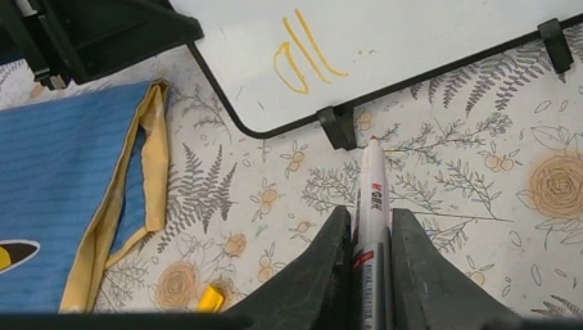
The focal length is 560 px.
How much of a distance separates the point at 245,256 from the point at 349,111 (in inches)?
5.19

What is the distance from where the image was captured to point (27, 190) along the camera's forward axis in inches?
22.62

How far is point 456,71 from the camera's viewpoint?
0.389 m

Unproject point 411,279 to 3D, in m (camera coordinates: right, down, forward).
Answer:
(0.020, 0.019, 0.092)

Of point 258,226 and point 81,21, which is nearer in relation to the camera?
point 81,21

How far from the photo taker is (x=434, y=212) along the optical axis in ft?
1.160

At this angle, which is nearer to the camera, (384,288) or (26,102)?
(384,288)

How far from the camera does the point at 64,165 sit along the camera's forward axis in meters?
0.540

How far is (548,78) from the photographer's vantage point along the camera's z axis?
13.69 inches

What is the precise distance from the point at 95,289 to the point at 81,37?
0.687ft

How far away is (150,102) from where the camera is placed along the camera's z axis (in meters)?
0.529

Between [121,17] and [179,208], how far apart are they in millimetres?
166

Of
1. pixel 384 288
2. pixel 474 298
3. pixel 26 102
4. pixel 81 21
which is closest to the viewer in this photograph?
pixel 474 298

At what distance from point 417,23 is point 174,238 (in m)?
0.257

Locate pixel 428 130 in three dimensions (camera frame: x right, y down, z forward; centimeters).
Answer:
(9.6, -2.4, 38.1)

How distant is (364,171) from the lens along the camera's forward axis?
181mm

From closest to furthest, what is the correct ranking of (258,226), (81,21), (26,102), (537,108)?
(537,108), (81,21), (258,226), (26,102)

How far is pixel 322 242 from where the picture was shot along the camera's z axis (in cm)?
11.5

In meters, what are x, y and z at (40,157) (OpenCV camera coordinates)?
(-0.244, -0.008, 0.590)

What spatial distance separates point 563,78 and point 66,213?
42.1 cm

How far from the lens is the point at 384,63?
372 millimetres

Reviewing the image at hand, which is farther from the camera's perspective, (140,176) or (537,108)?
(140,176)

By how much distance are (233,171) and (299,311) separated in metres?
0.385
